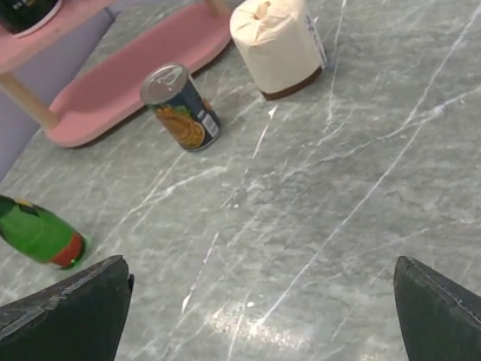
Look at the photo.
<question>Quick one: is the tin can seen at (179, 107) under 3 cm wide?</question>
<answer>No.</answer>
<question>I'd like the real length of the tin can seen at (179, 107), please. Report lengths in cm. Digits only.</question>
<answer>12.6</answer>
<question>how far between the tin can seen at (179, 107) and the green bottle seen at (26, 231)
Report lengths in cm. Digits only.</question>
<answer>25.6</answer>
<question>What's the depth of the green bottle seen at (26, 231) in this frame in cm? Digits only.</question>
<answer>59.5</answer>
